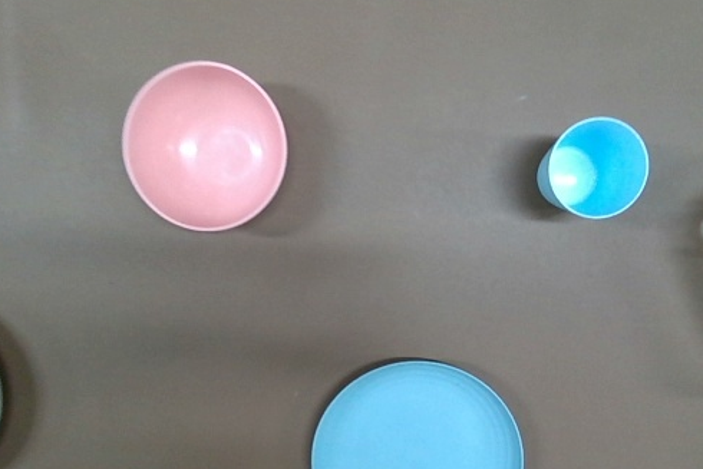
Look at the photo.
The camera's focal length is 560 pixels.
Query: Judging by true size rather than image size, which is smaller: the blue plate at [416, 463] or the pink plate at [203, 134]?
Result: The pink plate.
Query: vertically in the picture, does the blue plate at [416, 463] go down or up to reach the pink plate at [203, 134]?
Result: Up.
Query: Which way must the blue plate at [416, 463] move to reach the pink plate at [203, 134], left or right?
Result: Left.
